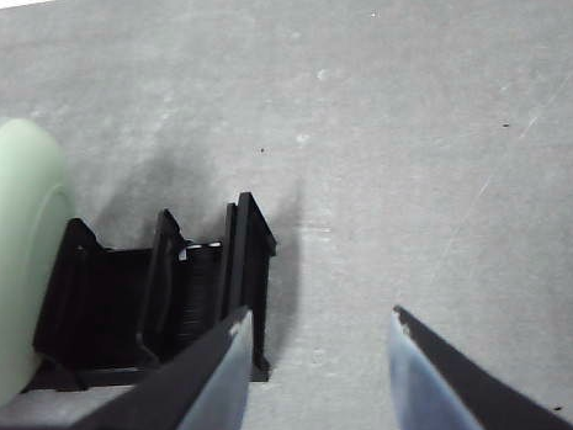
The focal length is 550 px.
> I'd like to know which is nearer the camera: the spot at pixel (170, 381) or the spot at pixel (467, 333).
The spot at pixel (170, 381).
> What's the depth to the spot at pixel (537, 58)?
About 511 mm.
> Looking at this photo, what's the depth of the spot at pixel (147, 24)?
About 670 mm.
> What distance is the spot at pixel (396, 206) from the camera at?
About 462 mm.
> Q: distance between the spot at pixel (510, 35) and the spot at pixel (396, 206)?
About 225 mm.
